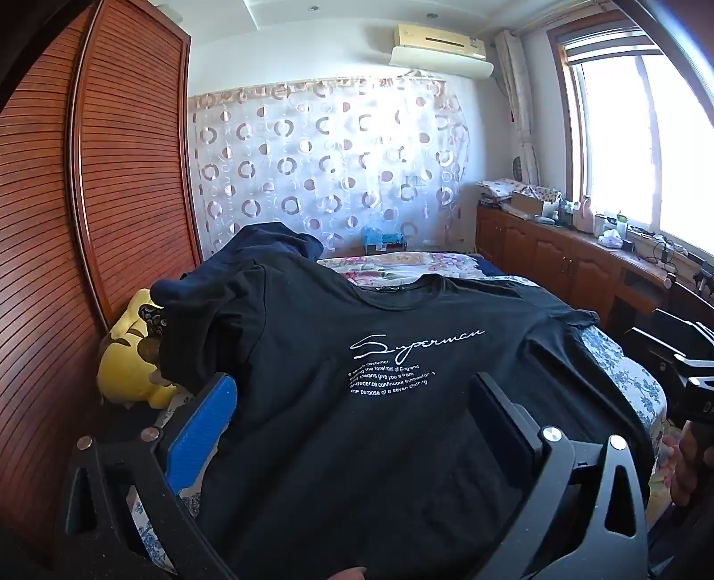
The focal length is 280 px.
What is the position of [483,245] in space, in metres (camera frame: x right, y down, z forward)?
(1.127, -0.468, 2.133)

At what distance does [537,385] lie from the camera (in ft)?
0.86

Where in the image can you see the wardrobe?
(112, 179)

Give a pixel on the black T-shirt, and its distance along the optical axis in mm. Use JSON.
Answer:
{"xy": [379, 424], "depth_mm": 244}

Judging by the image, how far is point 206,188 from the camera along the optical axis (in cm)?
189.2

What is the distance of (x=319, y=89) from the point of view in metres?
1.65

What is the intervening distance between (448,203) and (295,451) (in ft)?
7.39

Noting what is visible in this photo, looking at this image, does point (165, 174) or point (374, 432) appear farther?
point (165, 174)

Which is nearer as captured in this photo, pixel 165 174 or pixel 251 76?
pixel 165 174

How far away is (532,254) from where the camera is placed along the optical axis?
4.986ft

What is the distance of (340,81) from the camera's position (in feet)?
5.36

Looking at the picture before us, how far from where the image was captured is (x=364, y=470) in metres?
0.20

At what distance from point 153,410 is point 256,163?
1900 mm

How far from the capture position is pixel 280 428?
239mm

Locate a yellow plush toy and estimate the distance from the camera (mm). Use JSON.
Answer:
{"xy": [130, 357], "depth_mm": 487}

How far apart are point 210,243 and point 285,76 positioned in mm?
1517

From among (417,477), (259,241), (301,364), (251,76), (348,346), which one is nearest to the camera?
(417,477)

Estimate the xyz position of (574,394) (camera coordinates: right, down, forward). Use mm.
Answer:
(268, 113, 236)

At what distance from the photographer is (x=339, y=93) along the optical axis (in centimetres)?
168.0

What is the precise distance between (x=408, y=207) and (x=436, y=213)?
0.798 ft
